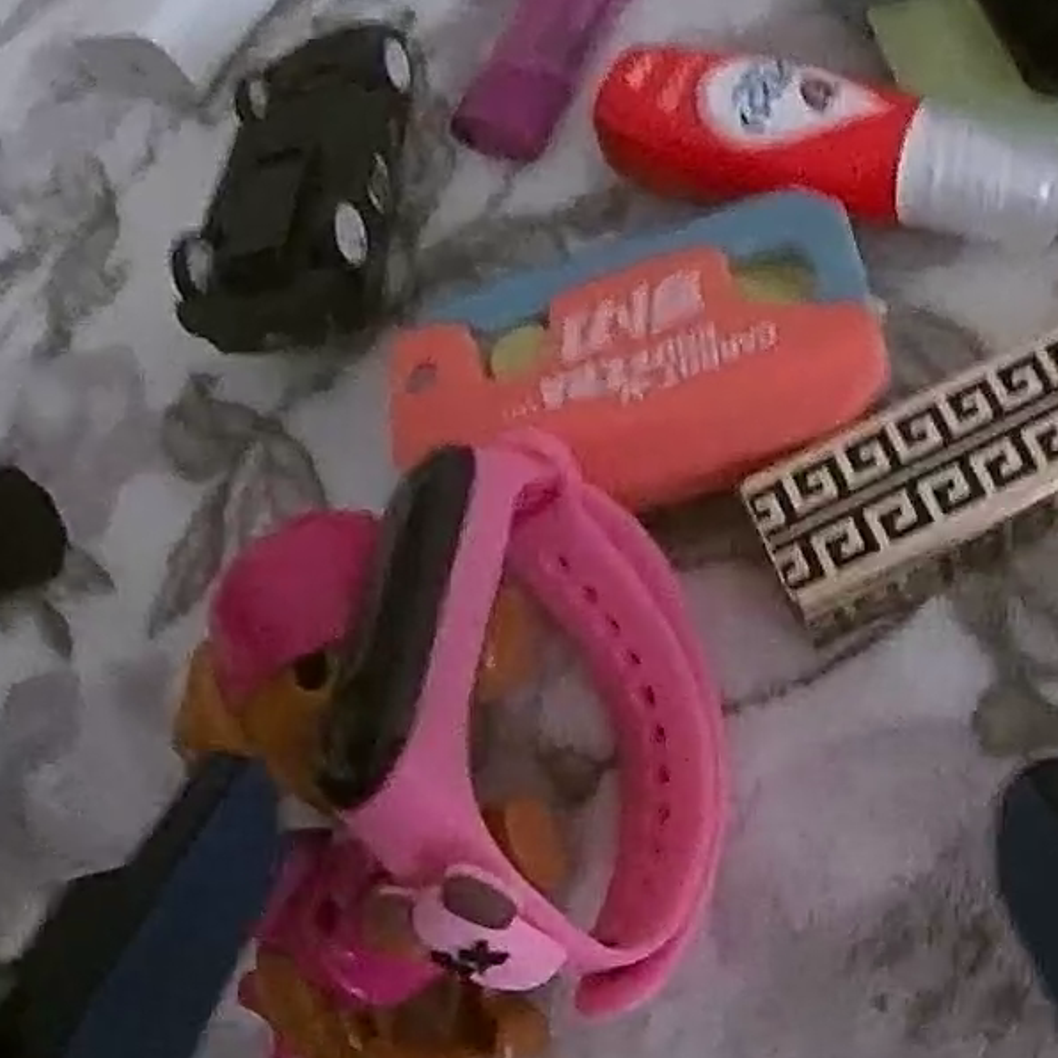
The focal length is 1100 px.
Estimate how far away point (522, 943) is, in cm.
10.1
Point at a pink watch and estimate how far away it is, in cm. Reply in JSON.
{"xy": [538, 726], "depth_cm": 14.8}
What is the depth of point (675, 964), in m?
0.13
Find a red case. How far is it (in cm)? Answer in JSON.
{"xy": [645, 371], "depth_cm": 14.2}
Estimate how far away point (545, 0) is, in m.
0.20
